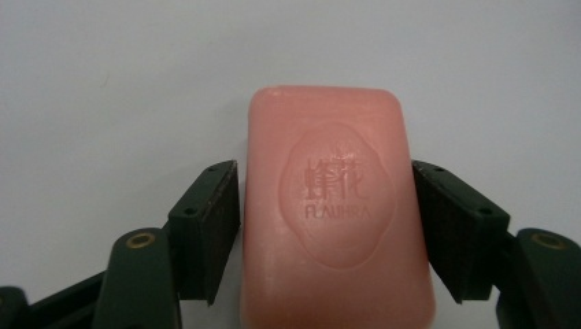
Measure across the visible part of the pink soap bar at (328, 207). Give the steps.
True size ≈ 4.7 cm
Edge pixels: (245, 207), (417, 207)
Apparent size = 417 - 245 = 172 px
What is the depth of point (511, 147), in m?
0.130
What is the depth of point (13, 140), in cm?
11.5
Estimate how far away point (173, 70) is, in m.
0.132
